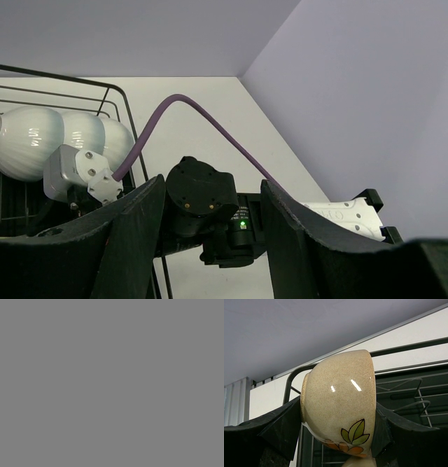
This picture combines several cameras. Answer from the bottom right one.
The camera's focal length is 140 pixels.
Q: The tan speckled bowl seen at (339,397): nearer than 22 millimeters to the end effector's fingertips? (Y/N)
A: N
